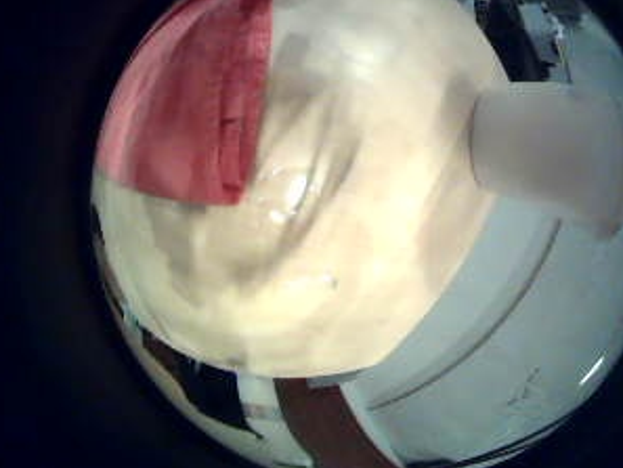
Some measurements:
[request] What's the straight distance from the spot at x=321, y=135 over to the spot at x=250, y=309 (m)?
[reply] Roughly 0.191 m.
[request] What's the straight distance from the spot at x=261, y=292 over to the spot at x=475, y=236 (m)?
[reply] Roughly 0.345 m.
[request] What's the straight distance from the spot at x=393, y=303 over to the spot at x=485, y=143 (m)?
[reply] Roughly 0.259 m.
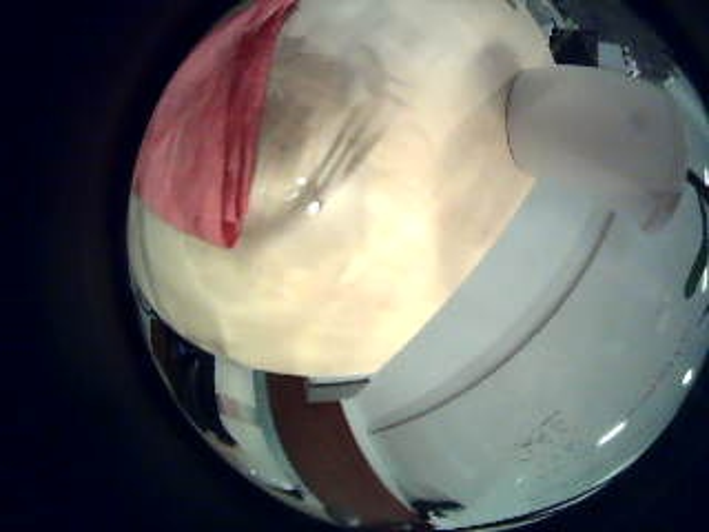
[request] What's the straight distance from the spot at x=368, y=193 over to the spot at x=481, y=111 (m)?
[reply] Roughly 0.149 m.
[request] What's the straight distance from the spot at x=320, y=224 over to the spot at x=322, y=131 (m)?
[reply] Roughly 0.077 m.
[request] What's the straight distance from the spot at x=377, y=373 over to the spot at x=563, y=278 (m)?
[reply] Roughly 1.220 m.
